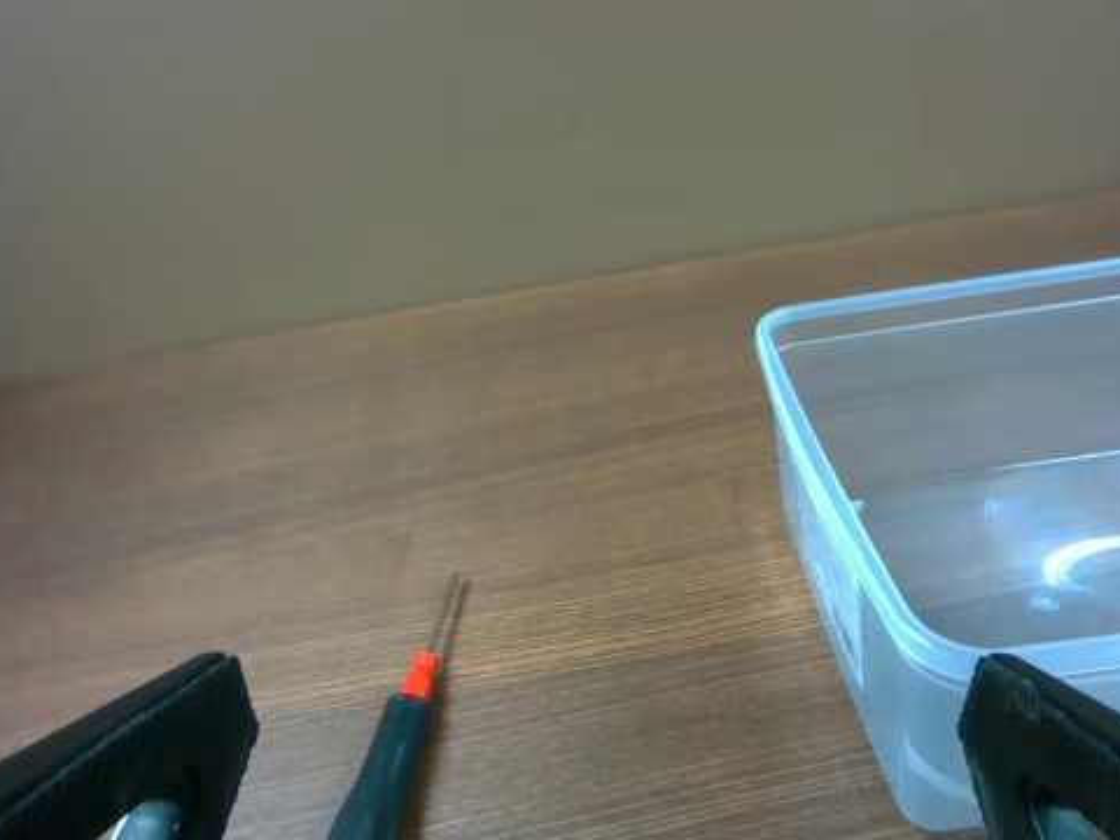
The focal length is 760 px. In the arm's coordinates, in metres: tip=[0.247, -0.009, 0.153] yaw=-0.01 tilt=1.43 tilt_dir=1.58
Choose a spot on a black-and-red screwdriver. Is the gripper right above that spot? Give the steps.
Black-and-red screwdriver: at (390, 752)
Spot straight below the gripper: below the image
Error right in the image ≈ -0.098 m
Error up in the image ≈ 0.094 m
Image right, in the arm's axes = (cos(yaw), sin(yaw)) = (cos(-0.01), sin(-0.01)) = (1.000, -0.010)
Image up, in the arm's axes = (-sin(yaw), cos(yaw)) = (0.010, 1.000)
Move = error right × image right + error up × image up = -0.098 × (1.000, -0.010) + 0.094 × (0.010, 1.000) = (-0.097, 0.095) m
Goal = tip + move = (0.247, -0.009) + (-0.097, 0.095) = (0.150, 0.086) m
Distance to move = √((-0.097)² + 0.095²) = 0.136 m
Lined up (within 0.02 m)? 0.136 ≥ 0.02, so no
